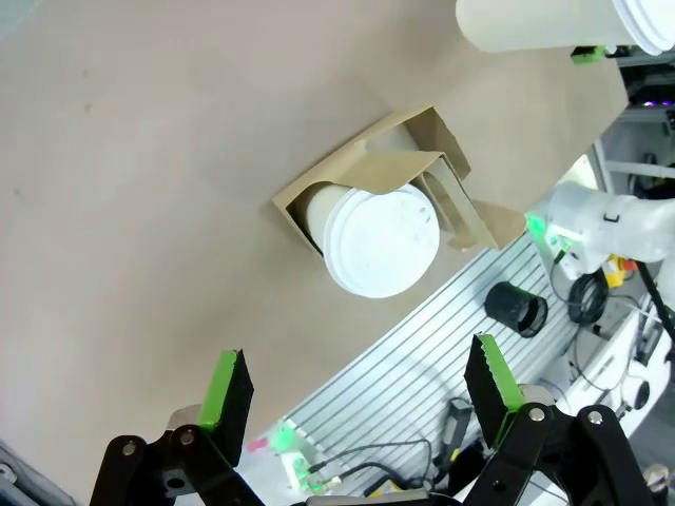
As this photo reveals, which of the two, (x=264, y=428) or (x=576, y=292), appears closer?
(x=264, y=428)

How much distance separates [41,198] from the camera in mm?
336

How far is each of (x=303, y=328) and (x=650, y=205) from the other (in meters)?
0.651

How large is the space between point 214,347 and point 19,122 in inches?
14.25

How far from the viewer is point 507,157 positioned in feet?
1.621

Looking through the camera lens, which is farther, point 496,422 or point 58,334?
point 58,334

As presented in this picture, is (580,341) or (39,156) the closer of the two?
(39,156)

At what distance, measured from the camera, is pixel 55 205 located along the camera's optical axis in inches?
13.50

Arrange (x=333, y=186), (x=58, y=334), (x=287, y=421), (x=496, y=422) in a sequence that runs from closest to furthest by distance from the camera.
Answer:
(x=496, y=422) → (x=333, y=186) → (x=58, y=334) → (x=287, y=421)

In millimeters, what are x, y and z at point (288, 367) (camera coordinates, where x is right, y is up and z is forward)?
(-62, -138, 470)

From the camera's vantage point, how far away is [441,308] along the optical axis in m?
0.691

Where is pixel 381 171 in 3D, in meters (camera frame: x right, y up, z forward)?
(0.032, 0.063, 0.270)

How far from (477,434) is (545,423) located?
0.862 meters

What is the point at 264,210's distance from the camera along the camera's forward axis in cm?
41.7

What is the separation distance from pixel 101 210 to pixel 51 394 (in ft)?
0.860

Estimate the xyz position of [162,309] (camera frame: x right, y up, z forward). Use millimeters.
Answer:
(-201, -58, 407)

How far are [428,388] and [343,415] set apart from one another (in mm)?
181

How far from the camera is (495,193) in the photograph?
1.642 feet

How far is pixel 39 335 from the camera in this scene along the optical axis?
36.4 cm

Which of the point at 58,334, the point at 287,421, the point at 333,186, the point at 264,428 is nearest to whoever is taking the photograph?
the point at 333,186

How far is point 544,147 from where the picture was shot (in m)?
0.511

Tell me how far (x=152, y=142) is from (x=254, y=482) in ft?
1.761

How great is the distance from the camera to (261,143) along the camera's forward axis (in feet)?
1.309
